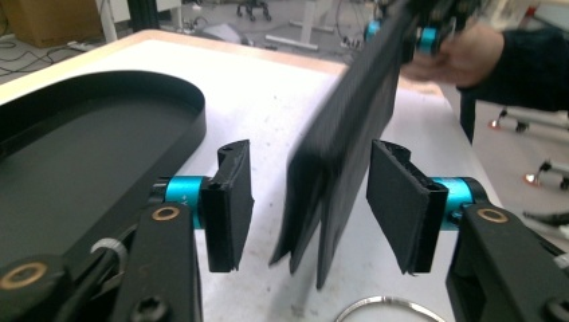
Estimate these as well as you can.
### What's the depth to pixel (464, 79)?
Approx. 13.9 inches

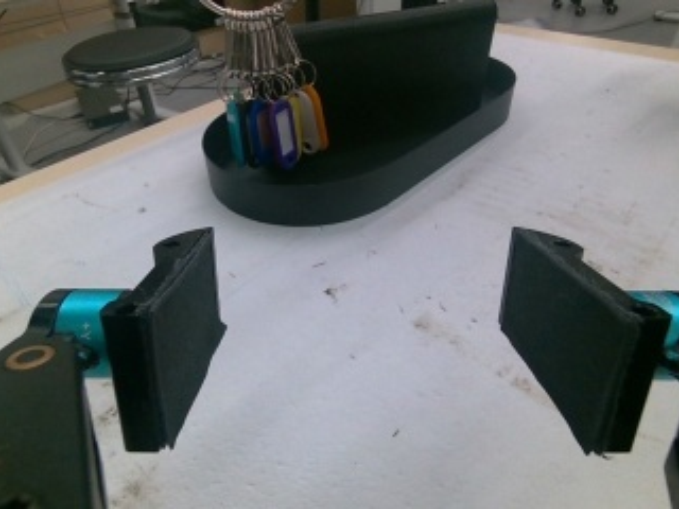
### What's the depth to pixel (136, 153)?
Approx. 14.9 inches

